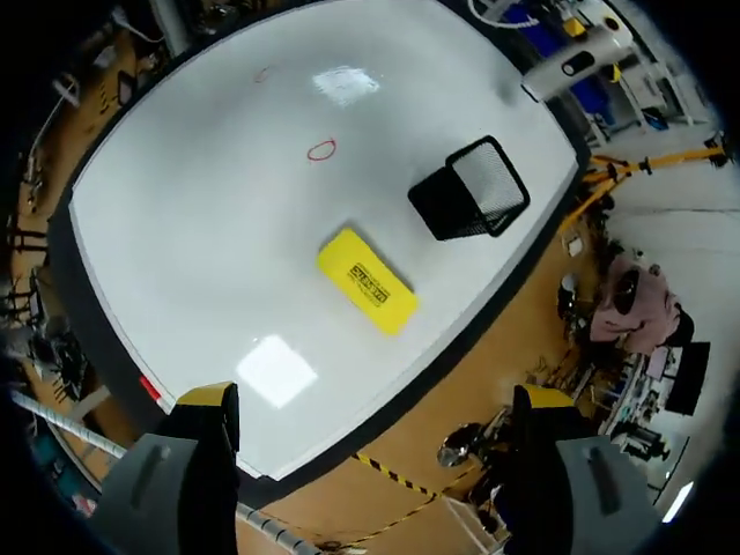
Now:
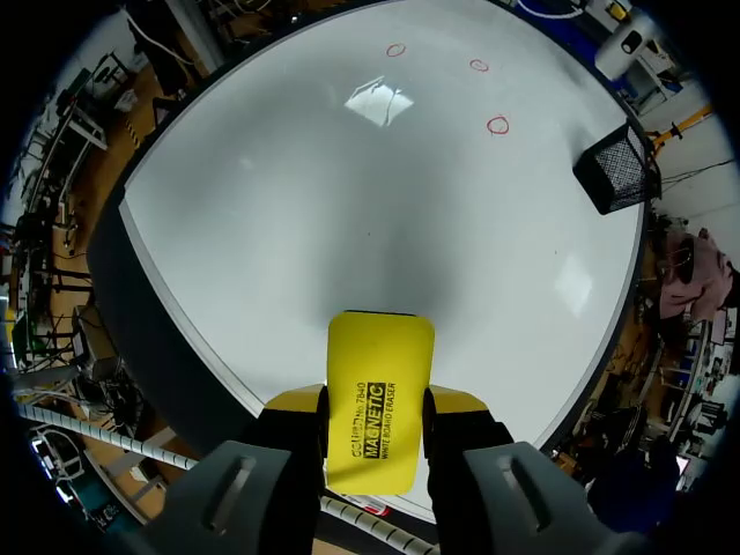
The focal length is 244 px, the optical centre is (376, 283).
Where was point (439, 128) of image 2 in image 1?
[260, 162]
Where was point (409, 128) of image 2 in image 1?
[236, 164]
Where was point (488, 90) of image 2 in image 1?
[336, 112]
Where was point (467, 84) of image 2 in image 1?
[314, 108]
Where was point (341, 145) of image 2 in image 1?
[188, 181]
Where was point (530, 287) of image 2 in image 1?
[306, 304]
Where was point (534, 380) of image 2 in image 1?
[313, 381]
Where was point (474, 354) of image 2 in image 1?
[252, 346]
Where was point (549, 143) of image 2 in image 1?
[387, 165]
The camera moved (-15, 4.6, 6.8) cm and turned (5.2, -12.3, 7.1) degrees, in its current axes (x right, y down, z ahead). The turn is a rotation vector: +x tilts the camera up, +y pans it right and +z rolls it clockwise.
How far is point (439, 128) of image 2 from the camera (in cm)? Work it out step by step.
Match in image 1: (260, 162)
Lens distortion: too large to triangulate
Depth: about 18.9 cm
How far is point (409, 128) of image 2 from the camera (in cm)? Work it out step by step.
Match in image 1: (236, 164)
Lens distortion: too large to triangulate
Depth: about 18.8 cm
